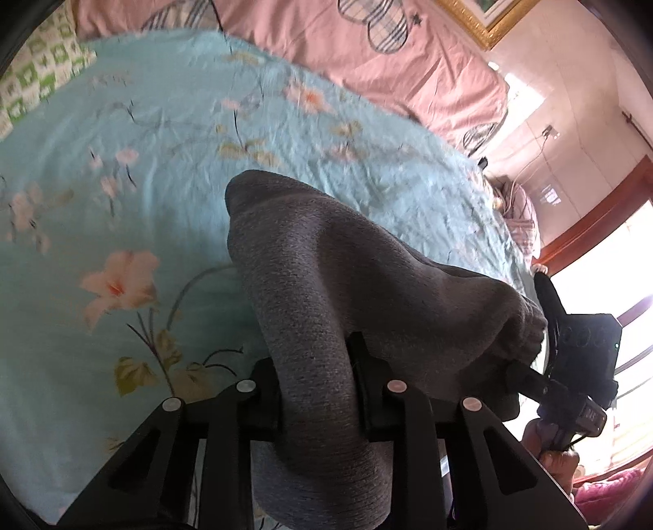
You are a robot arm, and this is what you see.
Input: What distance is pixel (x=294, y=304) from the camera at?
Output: approximately 89mm
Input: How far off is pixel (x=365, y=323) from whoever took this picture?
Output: approximately 119mm
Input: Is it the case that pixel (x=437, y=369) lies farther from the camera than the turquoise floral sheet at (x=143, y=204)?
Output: no
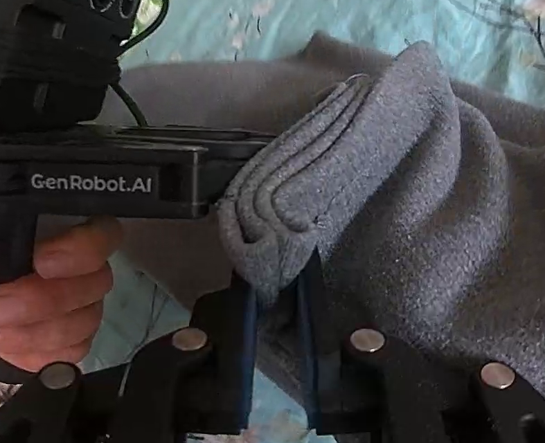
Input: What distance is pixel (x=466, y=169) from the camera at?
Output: approximately 129mm
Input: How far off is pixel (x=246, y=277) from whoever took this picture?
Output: approximately 109mm
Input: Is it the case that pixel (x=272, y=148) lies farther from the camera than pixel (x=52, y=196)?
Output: yes
